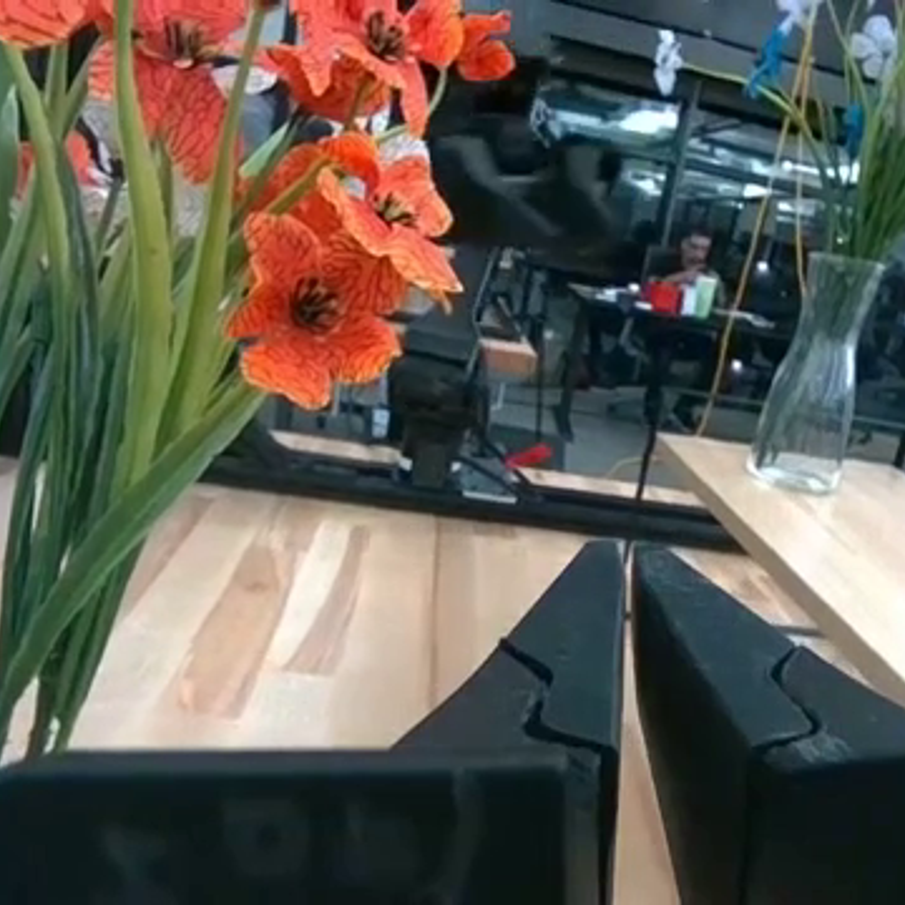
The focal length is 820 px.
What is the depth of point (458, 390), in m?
0.735
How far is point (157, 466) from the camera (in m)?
0.153
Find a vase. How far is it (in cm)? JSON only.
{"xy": [803, 431], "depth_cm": 51.1}
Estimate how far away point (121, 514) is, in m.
0.155
